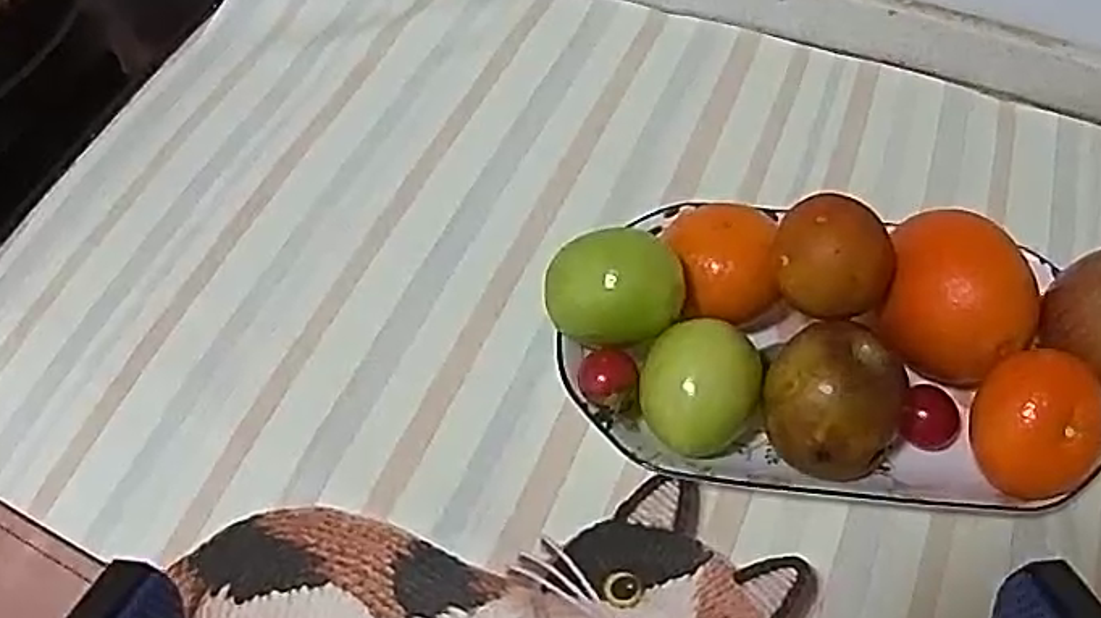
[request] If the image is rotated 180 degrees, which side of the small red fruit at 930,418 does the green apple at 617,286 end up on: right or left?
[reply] right
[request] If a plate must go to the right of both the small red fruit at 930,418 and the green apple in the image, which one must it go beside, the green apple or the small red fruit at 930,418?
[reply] the small red fruit
